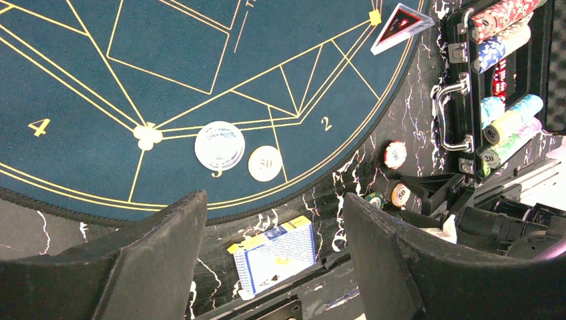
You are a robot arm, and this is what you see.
The gripper must shift which way to line up with the triangular marker seen at (x=407, y=21), left or right?

right

Which way is the white disc seen at (x=265, y=161), left or right of the gripper jaws?

left

Is the triangular marker seen at (x=407, y=21) beyond where the jaws end up after a 200 millimeters advance along their pointing direction?

yes

What is the projected distance from the fingertips to the white disc seen at (x=265, y=161) along the approach direction?

124 millimeters

